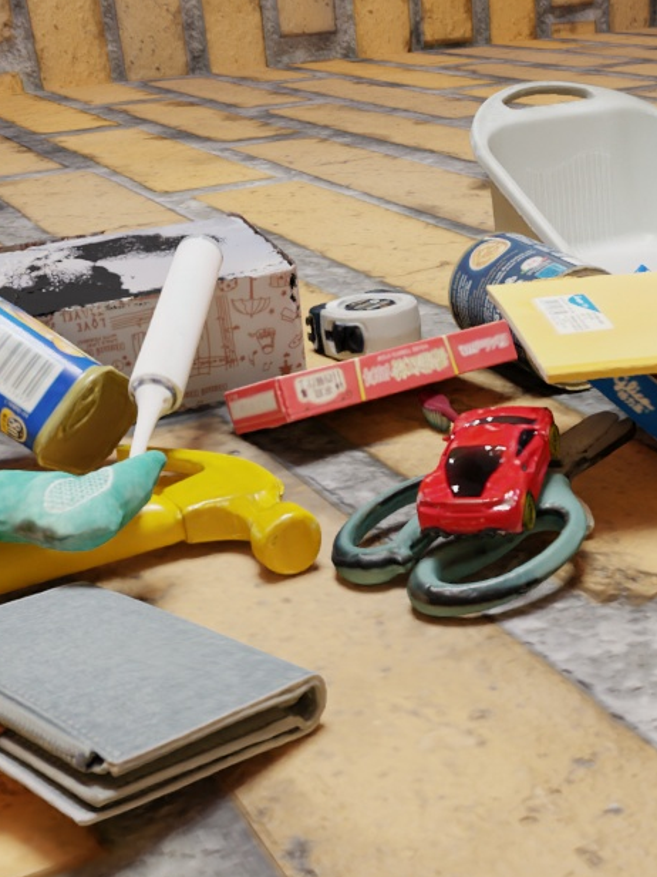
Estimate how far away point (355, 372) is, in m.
0.728
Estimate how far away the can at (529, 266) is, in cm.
80.3
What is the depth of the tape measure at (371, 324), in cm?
86.0
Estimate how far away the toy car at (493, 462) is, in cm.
57.1
